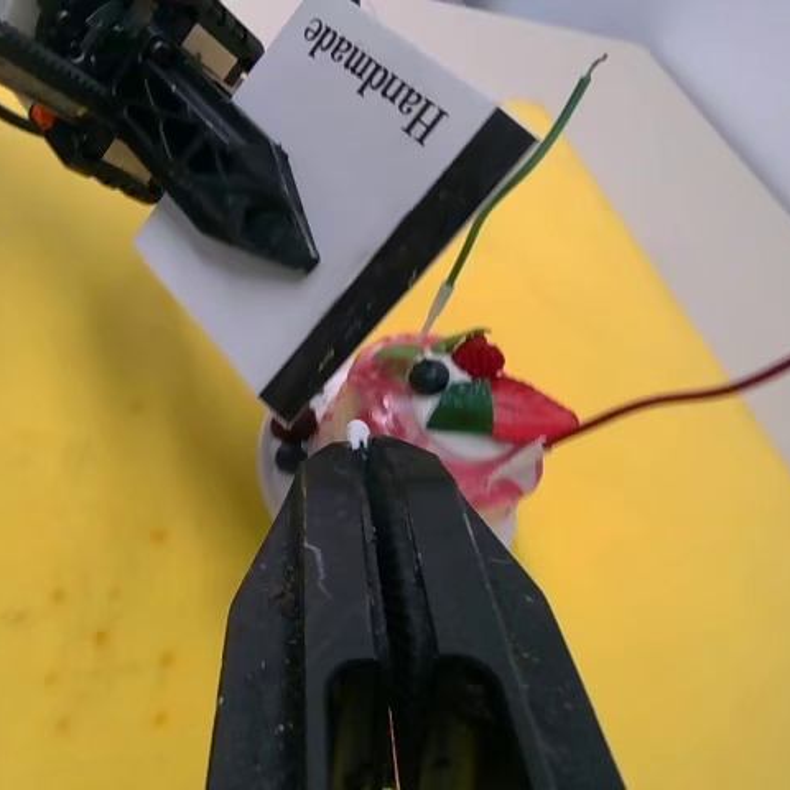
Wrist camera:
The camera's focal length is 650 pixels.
What's the black striking strip @ [502, 140]'s width? Answer in mm. Just the number.
11
What is the length of the black striking strip @ [502, 140] at its widest or tallest, whichever is longer? Answer in mm. Just the number.
88
